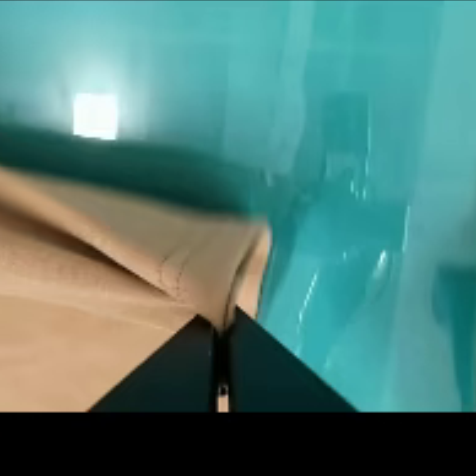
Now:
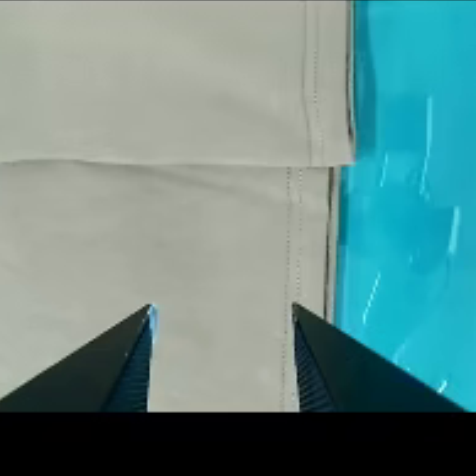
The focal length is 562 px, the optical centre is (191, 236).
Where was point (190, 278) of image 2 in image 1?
out of view
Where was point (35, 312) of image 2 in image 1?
out of view
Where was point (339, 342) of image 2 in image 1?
on the gripper
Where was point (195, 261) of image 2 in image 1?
out of view
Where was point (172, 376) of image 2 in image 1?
out of view
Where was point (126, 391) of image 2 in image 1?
on the gripper
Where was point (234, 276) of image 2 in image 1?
out of view
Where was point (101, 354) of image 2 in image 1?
on the gripper
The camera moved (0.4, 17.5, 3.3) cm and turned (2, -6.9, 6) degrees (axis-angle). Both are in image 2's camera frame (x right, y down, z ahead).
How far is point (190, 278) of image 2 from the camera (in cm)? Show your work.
In image 1: out of view, so can't triangulate
Depth ≈ 34.7 cm
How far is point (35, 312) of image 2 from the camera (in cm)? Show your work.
In image 1: out of view, so can't triangulate
Depth ≈ 38.2 cm
